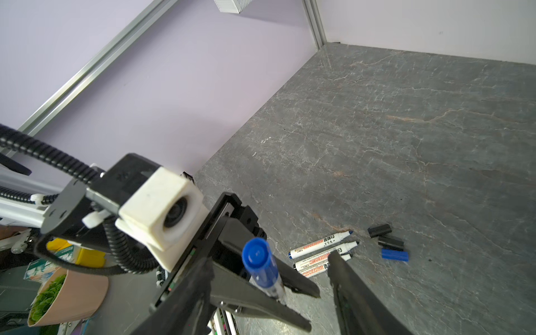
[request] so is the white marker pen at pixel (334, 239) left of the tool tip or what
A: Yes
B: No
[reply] B
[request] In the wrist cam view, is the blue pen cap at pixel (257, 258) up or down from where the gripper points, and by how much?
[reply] 2 mm up
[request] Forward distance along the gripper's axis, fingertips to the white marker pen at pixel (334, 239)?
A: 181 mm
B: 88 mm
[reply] A
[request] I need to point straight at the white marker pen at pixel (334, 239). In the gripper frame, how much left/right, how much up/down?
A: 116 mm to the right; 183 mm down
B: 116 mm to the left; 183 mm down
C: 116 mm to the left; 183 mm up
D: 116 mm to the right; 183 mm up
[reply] A
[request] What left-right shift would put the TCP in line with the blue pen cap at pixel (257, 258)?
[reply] 6 mm to the left
